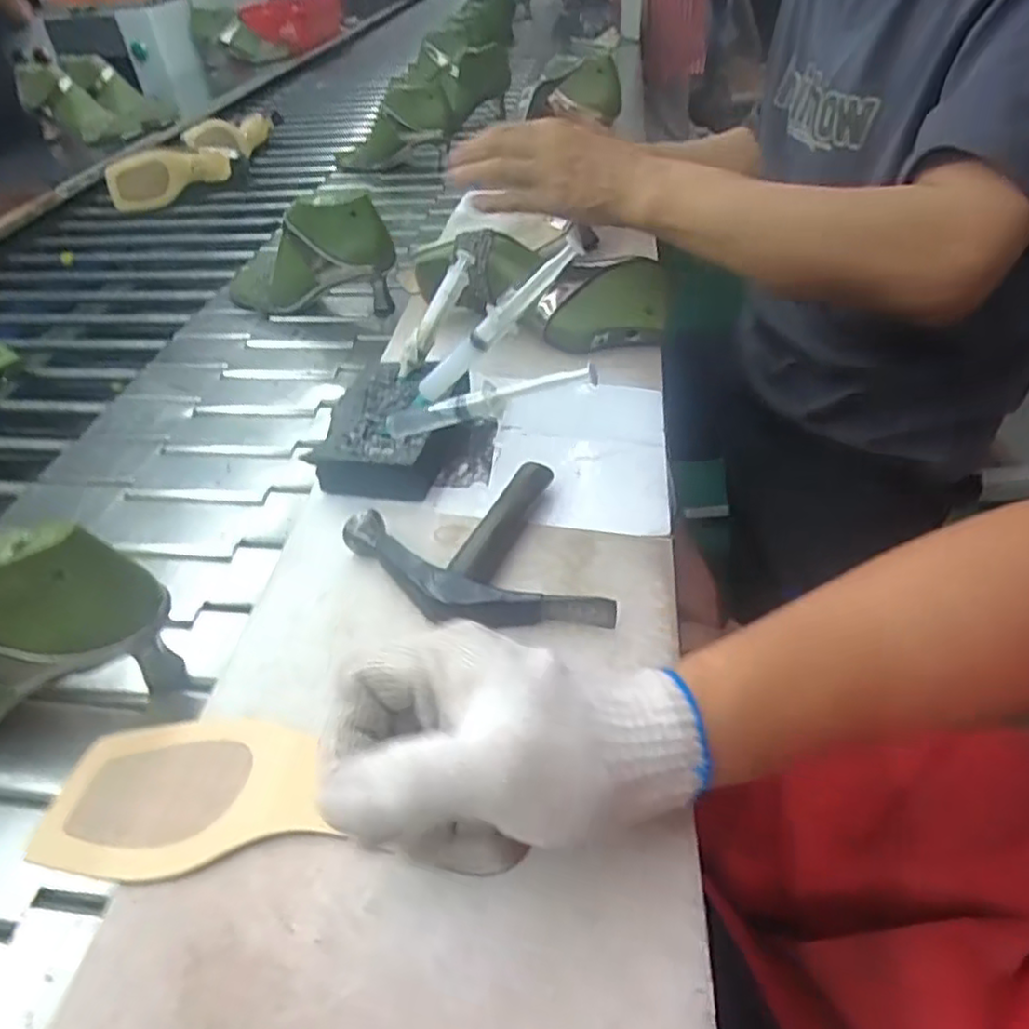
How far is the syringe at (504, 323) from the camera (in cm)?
45.8
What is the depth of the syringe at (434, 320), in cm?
54.0
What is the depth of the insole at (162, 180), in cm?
116.1
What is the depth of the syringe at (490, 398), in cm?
46.0
